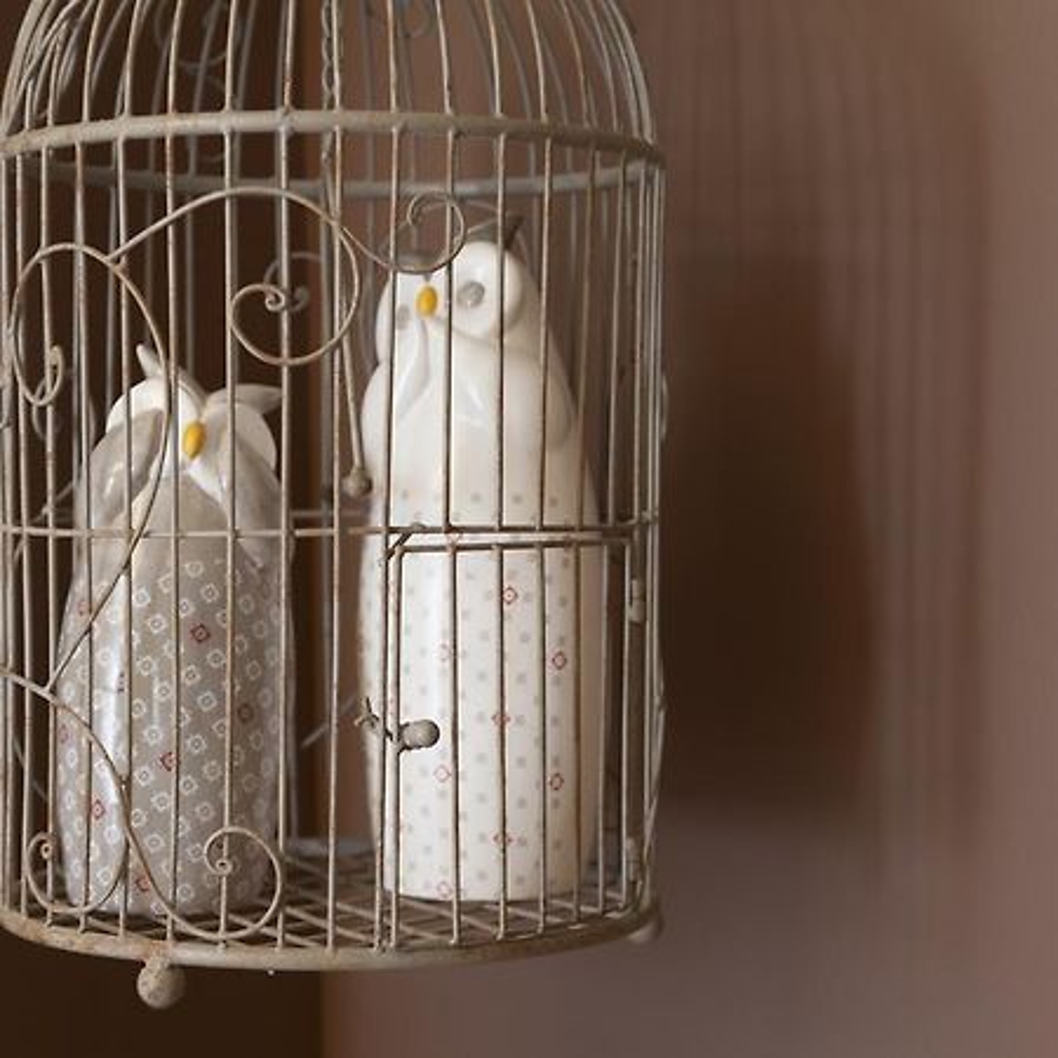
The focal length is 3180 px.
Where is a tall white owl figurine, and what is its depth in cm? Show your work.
Location: (483, 596)
Endpoints: (464, 248), (497, 896)
Apparent size = sqrt((497 - 464)^2 + (896 - 248)^2) = 649 px
Physical size ≈ 24.5 cm
Depth = focal length * physical size / apparent size = 3180 * 24.5 / 649 = 120.0 cm
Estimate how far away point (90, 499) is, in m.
1.198
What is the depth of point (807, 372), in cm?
131.6
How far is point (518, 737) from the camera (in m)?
1.199
